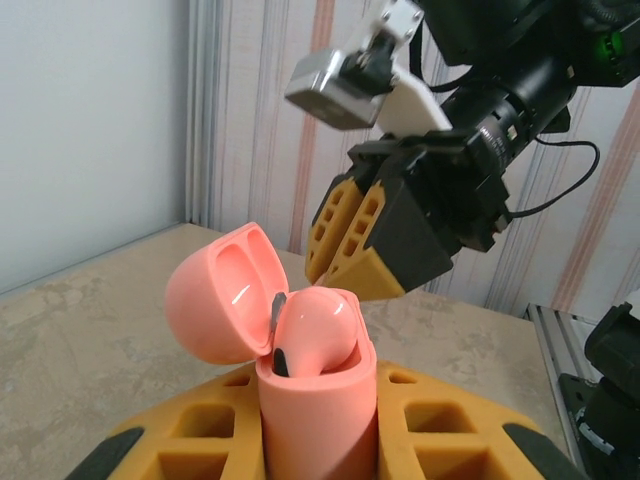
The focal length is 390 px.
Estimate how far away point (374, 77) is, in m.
0.181
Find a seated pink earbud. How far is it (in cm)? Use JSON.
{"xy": [316, 329], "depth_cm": 7.3}
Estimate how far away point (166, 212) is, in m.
0.929
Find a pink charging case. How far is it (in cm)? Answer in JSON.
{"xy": [318, 419], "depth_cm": 6.5}
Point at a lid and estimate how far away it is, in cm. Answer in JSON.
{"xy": [223, 289], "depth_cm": 7.7}
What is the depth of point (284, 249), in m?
0.870
